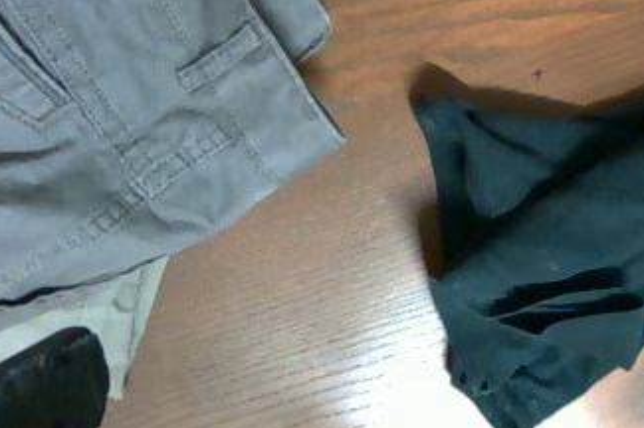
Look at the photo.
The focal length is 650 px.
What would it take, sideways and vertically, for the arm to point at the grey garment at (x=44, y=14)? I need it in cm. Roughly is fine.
Approximately 15 cm left and 0 cm up.
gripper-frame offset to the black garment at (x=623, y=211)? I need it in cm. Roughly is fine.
It's 11 cm right, 11 cm down and 21 cm forward.
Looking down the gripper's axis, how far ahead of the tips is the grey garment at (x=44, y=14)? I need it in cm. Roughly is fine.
Around 18 cm forward.
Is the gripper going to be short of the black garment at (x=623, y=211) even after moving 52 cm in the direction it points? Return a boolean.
False
